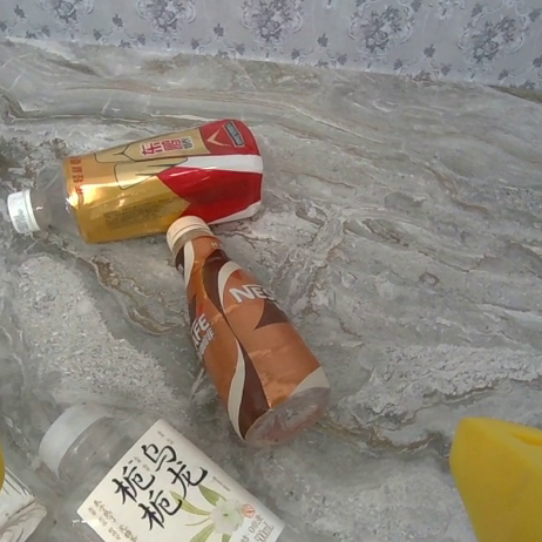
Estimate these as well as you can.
Measuring horizontal pixel position from the image's left edge, is the gold-and-red bottle seen at (x=156, y=182) nearer to that edge than the brown bottle seen at (x=250, y=352)?
Yes.
Scanning this image left to right, as in English, would you reach the gold-and-red bottle seen at (x=156, y=182) before or after the centre?
Before.
